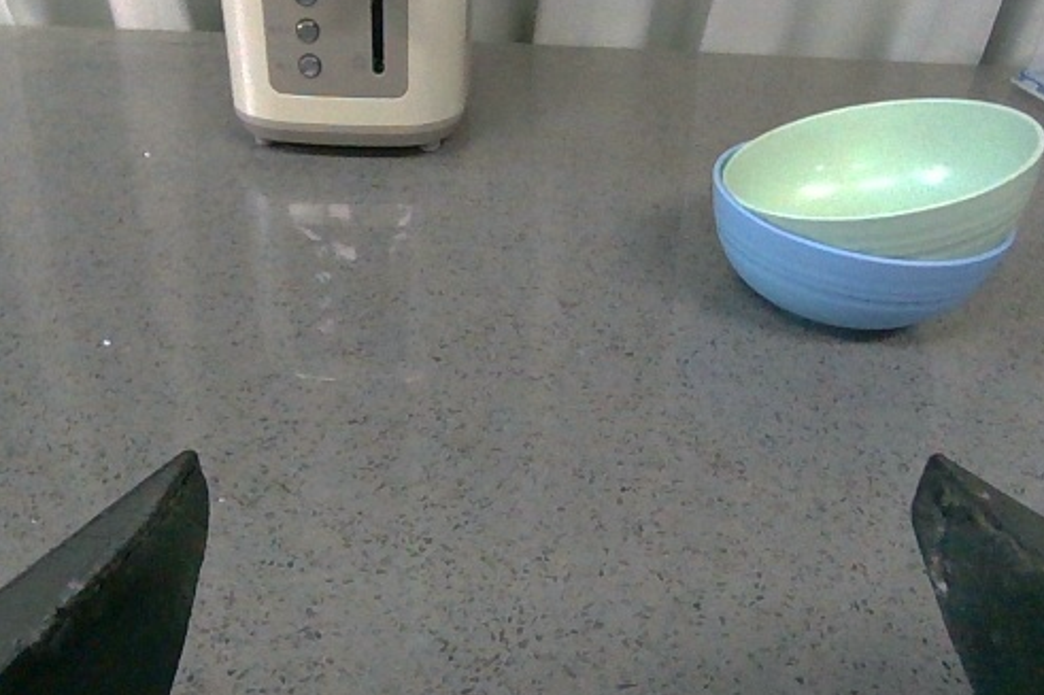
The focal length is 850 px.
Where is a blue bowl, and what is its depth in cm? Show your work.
Position in the image: (826, 283)
Endpoints: (715, 212), (967, 295)
Apparent size = sqrt((967 - 715)**2 + (295 - 212)**2) = 265 px
True size ~ 11.3 cm
Depth = focal length * true size / apparent size = 850 * 11.3 / 265 = 36.2 cm
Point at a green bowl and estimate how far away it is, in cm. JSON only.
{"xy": [915, 177], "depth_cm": 43.2}
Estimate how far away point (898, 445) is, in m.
0.333
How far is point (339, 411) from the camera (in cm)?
33.8
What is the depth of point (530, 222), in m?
0.482
